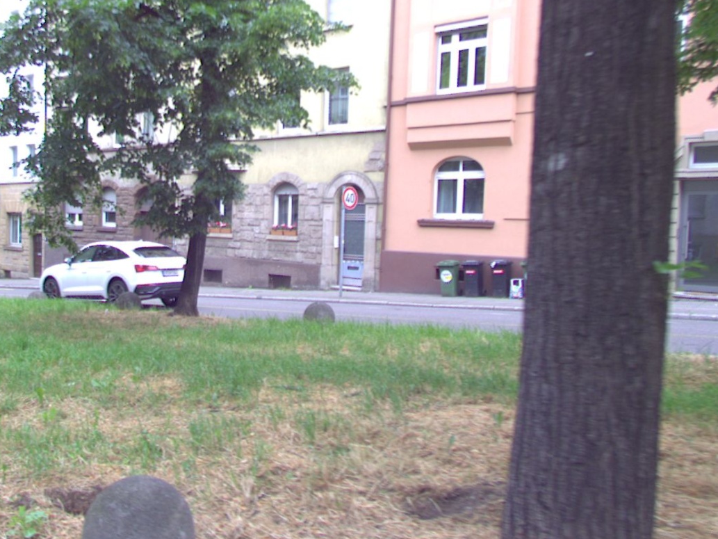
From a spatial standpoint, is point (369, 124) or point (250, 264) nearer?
point (369, 124)

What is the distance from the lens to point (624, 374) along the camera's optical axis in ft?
19.2

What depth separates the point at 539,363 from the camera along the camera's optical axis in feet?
21.0

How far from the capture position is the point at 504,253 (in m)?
18.6

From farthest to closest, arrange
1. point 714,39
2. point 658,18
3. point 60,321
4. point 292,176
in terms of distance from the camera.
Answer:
point 292,176 → point 60,321 → point 714,39 → point 658,18

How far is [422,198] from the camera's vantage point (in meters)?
19.7

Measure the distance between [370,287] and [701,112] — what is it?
18158mm

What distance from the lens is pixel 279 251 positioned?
22.4 m

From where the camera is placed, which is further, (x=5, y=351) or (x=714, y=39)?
(x=5, y=351)

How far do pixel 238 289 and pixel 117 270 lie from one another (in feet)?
24.5

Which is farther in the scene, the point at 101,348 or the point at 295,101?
the point at 295,101

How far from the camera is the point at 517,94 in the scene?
18238 mm

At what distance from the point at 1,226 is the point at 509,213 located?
25.3m

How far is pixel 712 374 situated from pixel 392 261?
1438 centimetres

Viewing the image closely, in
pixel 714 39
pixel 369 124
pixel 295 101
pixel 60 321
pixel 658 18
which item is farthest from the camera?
pixel 369 124

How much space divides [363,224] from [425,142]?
316cm

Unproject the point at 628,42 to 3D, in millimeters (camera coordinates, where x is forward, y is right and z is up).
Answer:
(2439, 863, 722)

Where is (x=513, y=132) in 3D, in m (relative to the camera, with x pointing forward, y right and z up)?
(18.26, 3.77, 3.35)

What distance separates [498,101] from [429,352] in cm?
1284

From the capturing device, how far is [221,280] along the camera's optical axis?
15.6 m

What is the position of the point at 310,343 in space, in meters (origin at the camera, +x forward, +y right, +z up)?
(7.76, -0.55, -0.81)

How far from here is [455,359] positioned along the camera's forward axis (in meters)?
6.51

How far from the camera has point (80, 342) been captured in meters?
7.46
